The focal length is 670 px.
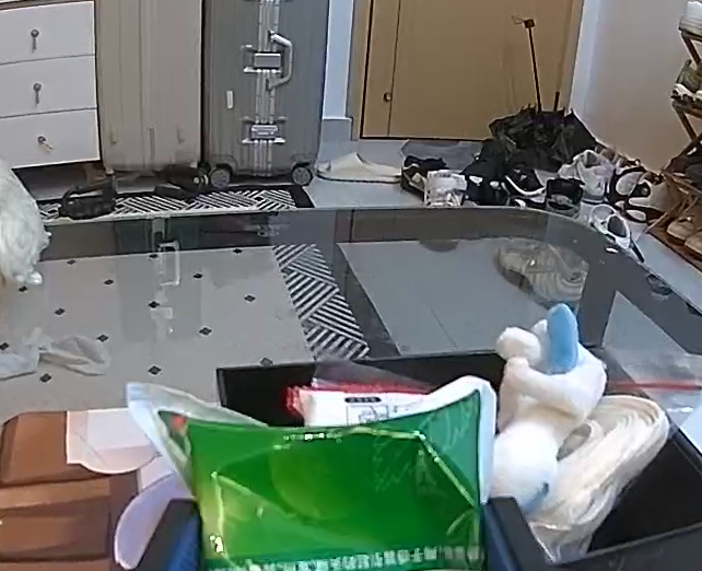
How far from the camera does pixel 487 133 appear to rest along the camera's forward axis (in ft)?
8.646

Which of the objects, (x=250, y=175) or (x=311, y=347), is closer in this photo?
(x=311, y=347)

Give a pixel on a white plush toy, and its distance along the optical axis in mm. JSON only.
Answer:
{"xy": [541, 397], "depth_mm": 242}

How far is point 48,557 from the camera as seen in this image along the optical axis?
24.9 cm

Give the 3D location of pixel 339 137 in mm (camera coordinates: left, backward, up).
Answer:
(41, -2437, 547)

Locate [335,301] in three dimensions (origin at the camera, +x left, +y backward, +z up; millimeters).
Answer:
(11, -488, -11)

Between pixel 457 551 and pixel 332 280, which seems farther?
pixel 332 280

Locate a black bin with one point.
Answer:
[656,528]

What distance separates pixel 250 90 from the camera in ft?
6.047

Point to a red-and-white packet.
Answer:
[350,405]

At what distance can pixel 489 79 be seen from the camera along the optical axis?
2533 mm

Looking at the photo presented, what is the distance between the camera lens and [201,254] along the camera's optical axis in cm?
54.3

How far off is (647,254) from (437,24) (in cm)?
118.2

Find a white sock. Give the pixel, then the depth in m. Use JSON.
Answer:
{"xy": [22, 359], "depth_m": 0.384}

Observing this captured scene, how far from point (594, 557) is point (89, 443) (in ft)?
0.817

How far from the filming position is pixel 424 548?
0.369 ft

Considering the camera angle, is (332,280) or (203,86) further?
(203,86)

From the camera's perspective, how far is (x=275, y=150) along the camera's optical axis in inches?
76.49

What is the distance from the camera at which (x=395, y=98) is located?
2.494 metres

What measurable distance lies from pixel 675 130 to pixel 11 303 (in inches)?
87.59

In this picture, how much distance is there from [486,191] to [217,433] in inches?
68.56

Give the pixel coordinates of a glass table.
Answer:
(241, 282)
